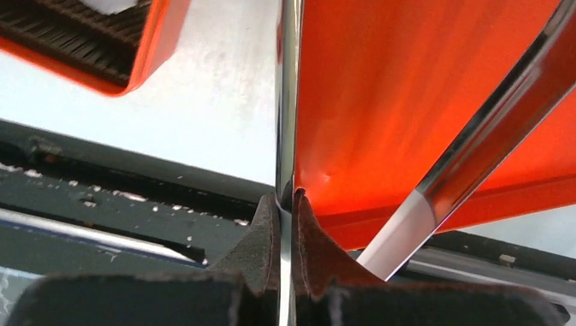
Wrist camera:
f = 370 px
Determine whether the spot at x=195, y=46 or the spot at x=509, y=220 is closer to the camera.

spot at x=195, y=46

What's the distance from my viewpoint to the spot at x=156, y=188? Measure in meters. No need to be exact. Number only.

0.29

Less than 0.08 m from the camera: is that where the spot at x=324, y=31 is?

No.

